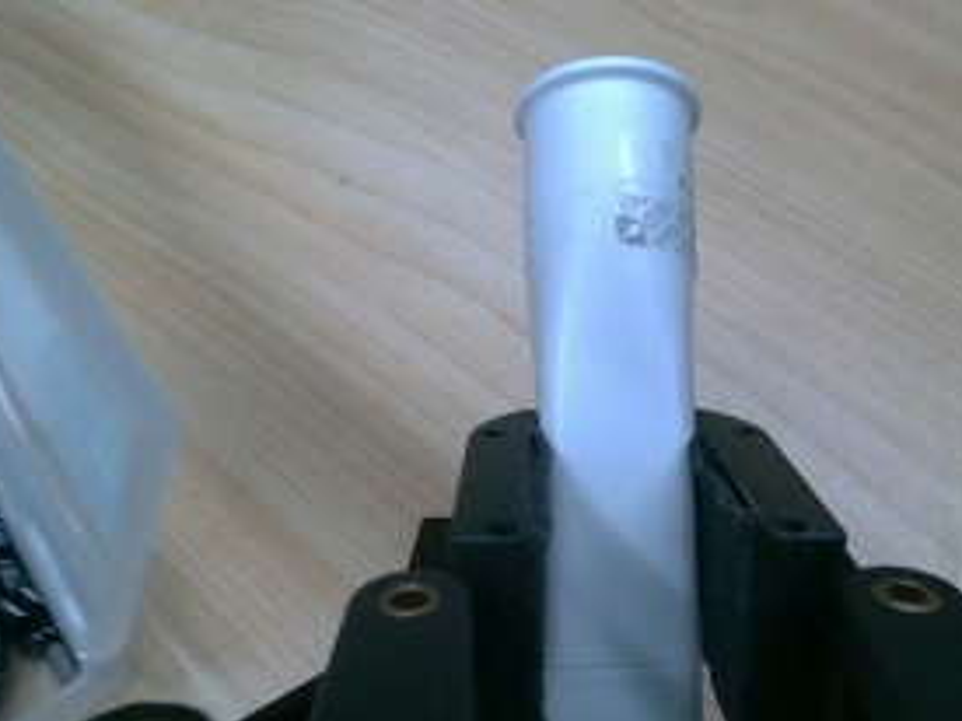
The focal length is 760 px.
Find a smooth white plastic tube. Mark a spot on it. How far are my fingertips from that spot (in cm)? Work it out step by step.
Where the fingertips would meet: at (608, 464), depth ≈ 11.2 cm
Smooth white plastic tube: at (613, 390), depth ≈ 9.4 cm
Ahead = object depth − fingertip depth = 9.4 − 11.2 = -1.8 cm
Right of the fingertips ≈ -0.1 cm
Down from the fingertips ≈ -1.0 cm
Straight-line distance = √(ahead² + right² + down²) = √((-1.8)² + (-0.1)² + (-1.0)²) = 2.1 cm
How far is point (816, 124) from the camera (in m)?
0.208
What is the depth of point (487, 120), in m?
0.209
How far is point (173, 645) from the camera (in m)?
0.159
